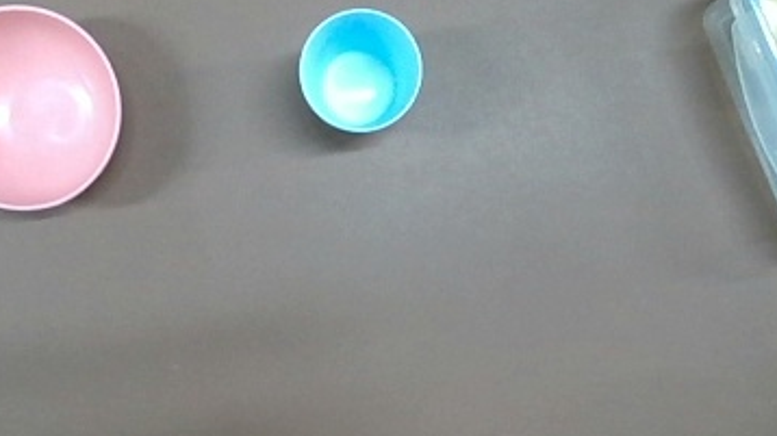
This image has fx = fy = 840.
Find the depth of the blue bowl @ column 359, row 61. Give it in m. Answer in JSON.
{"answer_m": 0.600}
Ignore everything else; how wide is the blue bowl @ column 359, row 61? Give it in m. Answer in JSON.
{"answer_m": 0.081}
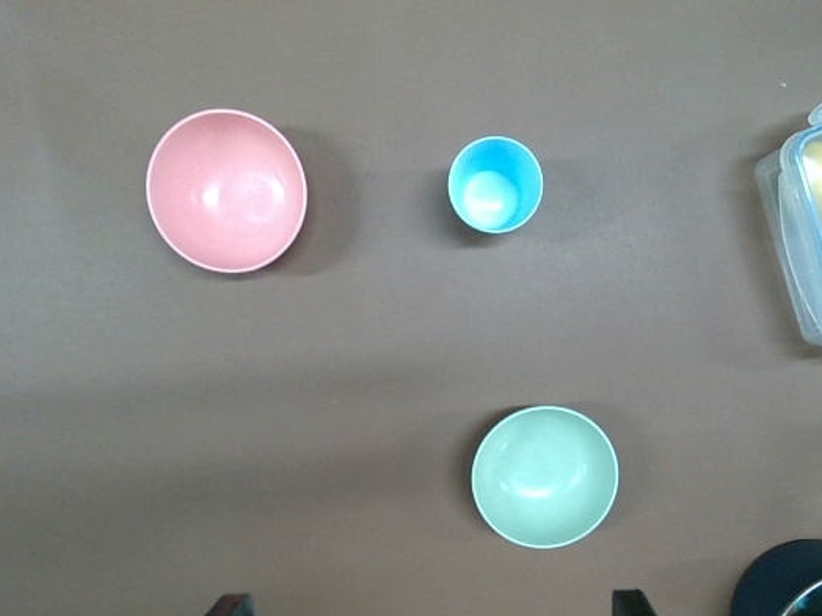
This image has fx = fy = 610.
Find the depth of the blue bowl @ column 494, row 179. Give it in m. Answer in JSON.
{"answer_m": 0.563}
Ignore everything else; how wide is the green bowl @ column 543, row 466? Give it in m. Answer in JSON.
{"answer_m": 0.138}
